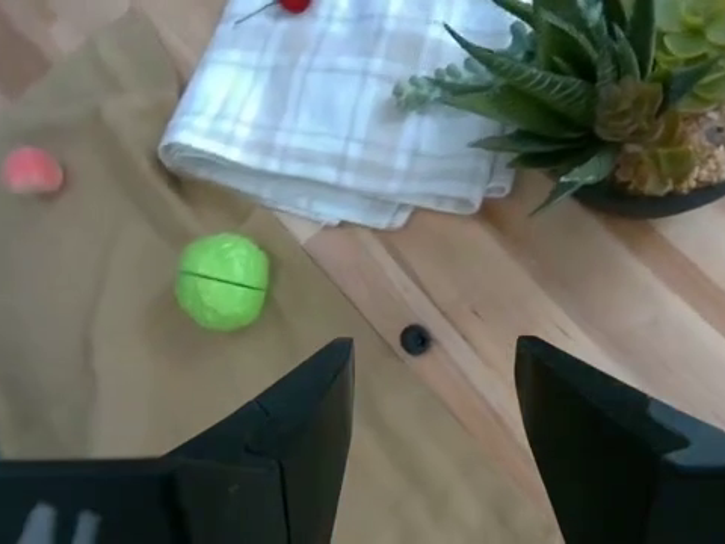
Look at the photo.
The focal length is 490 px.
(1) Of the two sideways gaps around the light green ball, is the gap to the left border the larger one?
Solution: no
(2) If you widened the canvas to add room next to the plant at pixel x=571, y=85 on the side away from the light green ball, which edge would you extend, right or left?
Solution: right
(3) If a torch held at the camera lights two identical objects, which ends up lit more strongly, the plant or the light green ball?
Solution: the plant
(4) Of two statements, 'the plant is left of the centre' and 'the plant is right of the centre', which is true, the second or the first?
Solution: the second
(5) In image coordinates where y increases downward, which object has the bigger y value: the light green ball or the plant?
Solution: the light green ball
